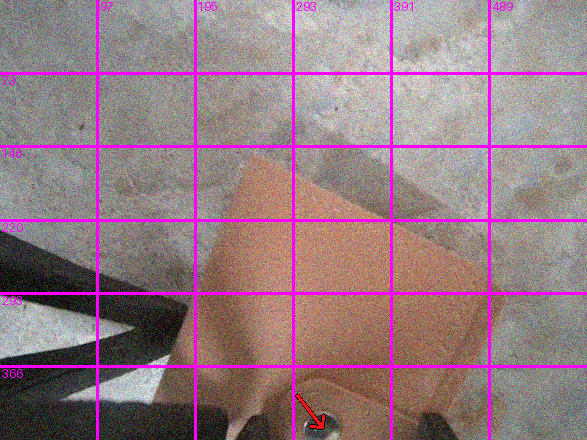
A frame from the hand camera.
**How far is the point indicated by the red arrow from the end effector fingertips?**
1.1 cm

